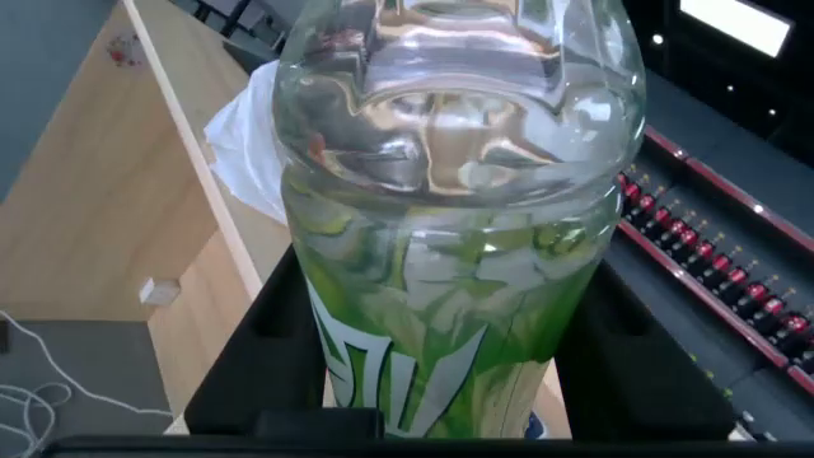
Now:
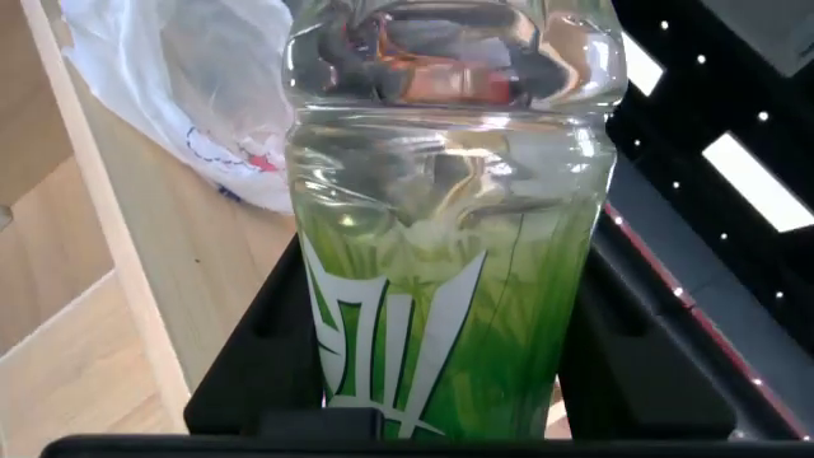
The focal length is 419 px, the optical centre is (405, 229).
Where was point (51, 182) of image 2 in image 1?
[203, 256]
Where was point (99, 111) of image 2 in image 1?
[238, 206]
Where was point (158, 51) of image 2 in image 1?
[270, 147]
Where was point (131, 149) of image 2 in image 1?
[262, 230]
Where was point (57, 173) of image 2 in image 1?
[207, 248]
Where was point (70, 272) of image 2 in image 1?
[225, 329]
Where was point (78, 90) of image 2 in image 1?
[222, 194]
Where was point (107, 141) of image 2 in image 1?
[245, 228]
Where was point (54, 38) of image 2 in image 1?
[203, 159]
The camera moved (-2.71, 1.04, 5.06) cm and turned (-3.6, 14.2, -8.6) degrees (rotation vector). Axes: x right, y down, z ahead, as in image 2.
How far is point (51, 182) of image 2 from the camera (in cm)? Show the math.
In image 1: (203, 256)
Lens distortion: small
With the camera's turn undone = (203, 256) rotated by (3.6, -14.2, 8.6) degrees = (54, 187)
Parallax in y = 187 - 182 = 5 px, too small to triangulate
Estimated depth ≈ 110.4 cm
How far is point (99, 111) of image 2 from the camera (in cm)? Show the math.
In image 1: (238, 206)
Lens distortion: small
With the camera's turn undone = (238, 206) rotated by (3.6, -14.2, 8.6) degrees = (108, 137)
Parallax in y = 137 - 111 = 26 px
Pixels from centre = 137 - 229 = -92 px
Depth = (focal length · move down - pixels from centre · move ahead) / parallax = (419 · 1.04 - (-92) · 5.06) / 26 = (435.76 - (-465.52)) / 26 = 901.28 / 26 = 34.7 cm
